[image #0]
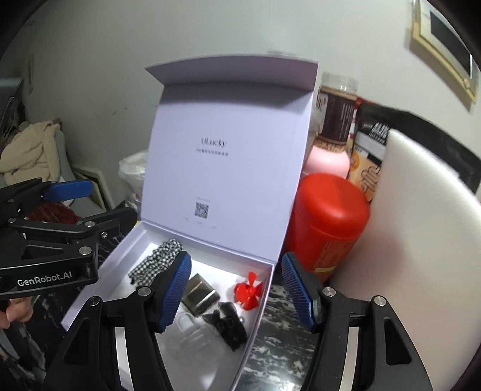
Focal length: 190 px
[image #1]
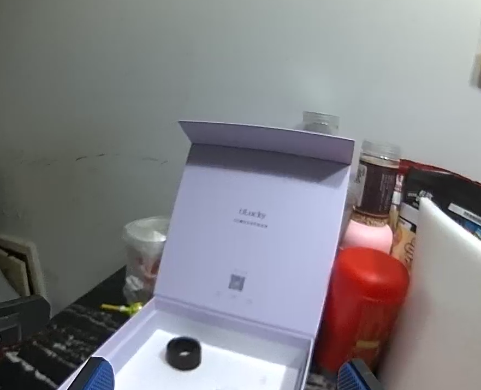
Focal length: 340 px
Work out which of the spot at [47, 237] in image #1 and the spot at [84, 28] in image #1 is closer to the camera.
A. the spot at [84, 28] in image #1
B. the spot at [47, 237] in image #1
A

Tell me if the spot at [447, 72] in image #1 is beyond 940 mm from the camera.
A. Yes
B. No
B

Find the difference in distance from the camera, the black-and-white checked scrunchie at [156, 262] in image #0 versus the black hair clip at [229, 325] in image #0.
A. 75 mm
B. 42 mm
B

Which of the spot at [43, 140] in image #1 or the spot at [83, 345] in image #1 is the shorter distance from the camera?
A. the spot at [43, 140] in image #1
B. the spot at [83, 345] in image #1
B

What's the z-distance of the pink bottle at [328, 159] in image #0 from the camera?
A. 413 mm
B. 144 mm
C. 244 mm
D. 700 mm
C

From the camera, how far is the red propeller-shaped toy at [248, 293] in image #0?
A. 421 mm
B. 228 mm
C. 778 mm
B

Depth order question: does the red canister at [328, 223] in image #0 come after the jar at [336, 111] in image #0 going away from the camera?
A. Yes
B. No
B

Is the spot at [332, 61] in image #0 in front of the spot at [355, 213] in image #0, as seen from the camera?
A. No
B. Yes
A

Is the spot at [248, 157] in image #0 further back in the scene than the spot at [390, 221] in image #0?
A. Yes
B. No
A

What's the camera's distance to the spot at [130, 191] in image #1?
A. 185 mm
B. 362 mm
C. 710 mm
C

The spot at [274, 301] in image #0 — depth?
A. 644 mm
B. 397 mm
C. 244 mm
C

